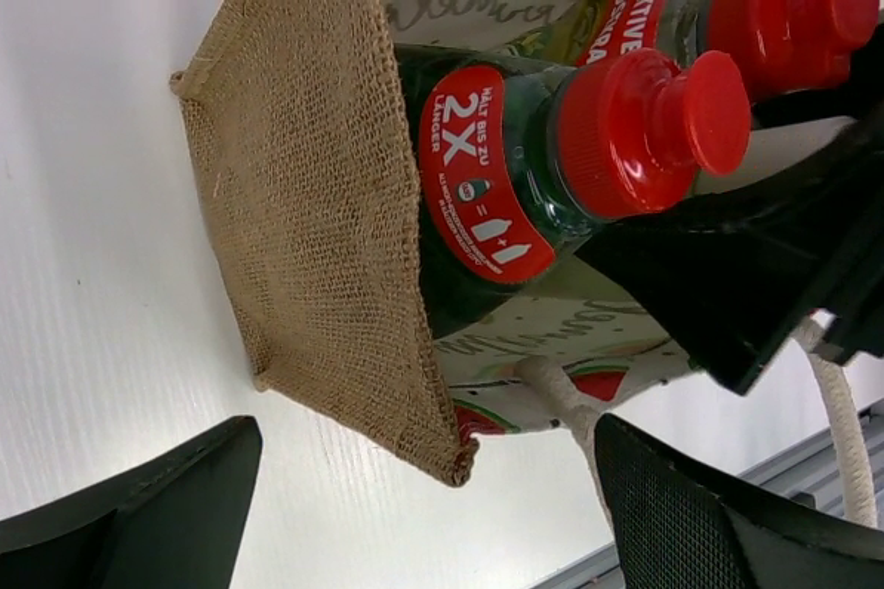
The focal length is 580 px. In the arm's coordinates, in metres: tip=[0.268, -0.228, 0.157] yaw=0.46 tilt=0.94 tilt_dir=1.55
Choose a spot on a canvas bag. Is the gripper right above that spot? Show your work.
Canvas bag: pixel (286, 89)
Spot straight below the gripper: (421, 430)
Gap right in the image ≈ -0.023 m
Gap up in the image ≈ 0.093 m
Image right, in the arm's axes = (cos(yaw), sin(yaw)) = (cos(0.46), sin(0.46)) = (0.896, 0.444)
Image up, in the arm's axes = (-sin(yaw), cos(yaw)) = (-0.444, 0.896)
Move = gap right × image right + gap up × image up = -0.023 × (0.896, 0.444) + 0.093 × (-0.444, 0.896) = (-0.062, 0.073) m
Target = tip + move = (0.268, -0.228) + (-0.062, 0.073) = (0.206, -0.155) m
Distance to move = √((-0.062)² + 0.073²) = 0.096 m
Lined up (within 0.02 m)? 0.096 ≥ 0.02, so no
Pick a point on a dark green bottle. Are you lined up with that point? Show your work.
Dark green bottle: pixel (536, 151)
Spot straight below the gripper: (421, 430)
Gap right in the image ≈ 0.004 m
Gap up in the image ≈ 0.062 m
Image right, in the arm's axes = (cos(yaw), sin(yaw)) = (cos(0.46), sin(0.46)) = (0.896, 0.444)
Image up, in the arm's axes = (-sin(yaw), cos(yaw)) = (-0.444, 0.896)
Move = gap right × image right + gap up × image up = 0.004 × (0.896, 0.444) + 0.062 × (-0.444, 0.896) = (-0.024, 0.057) m
Target = tip + move = (0.268, -0.228) + (-0.024, 0.057) = (0.244, -0.171) m
Distance to move = √((-0.024)² + 0.057²) = 0.062 m
Lined up (within 0.02 m)? 0.062 ≥ 0.02, so no
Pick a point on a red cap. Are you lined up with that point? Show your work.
Red cap: pixel (641, 122)
Spot straight below the gripper: (421, 430)
Gap right in the image ≈ 0.010 m
Gap up in the image ≈ 0.063 m
Image right, in the arm's axes = (cos(yaw), sin(yaw)) = (cos(0.46), sin(0.46)) = (0.896, 0.444)
Image up, in the arm's axes = (-sin(yaw), cos(yaw)) = (-0.444, 0.896)
Move = gap right × image right + gap up × image up = 0.010 × (0.896, 0.444) + 0.063 × (-0.444, 0.896) = (-0.019, 0.061) m
Target = tip + move = (0.268, -0.228) + (-0.019, 0.061) = (0.249, -0.167) m
Distance to move = √((-0.019)² + 0.061²) = 0.064 m
Lined up (within 0.02 m)? 0.064 ≥ 0.02, so no
